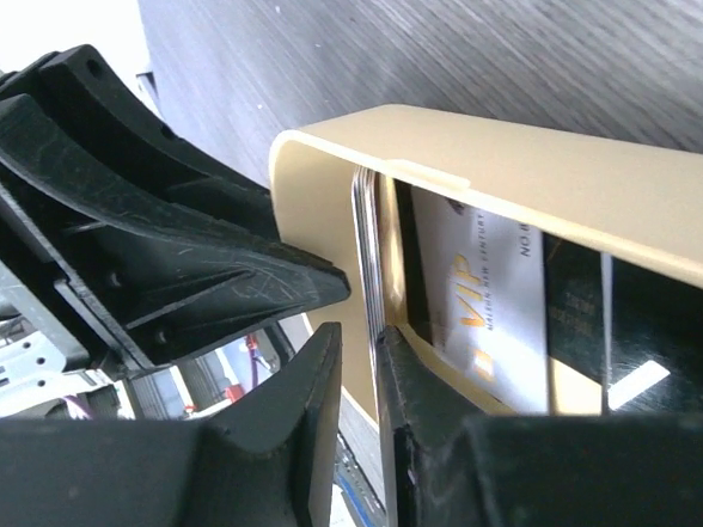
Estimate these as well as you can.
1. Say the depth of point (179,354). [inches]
~7.7 in.
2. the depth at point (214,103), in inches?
~14.8 in.
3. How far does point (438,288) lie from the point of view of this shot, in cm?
~17.2 cm.
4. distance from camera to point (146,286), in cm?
~18.8 cm.
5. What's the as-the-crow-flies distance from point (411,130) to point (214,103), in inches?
~11.1 in.
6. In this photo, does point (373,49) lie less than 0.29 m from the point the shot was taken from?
Yes.
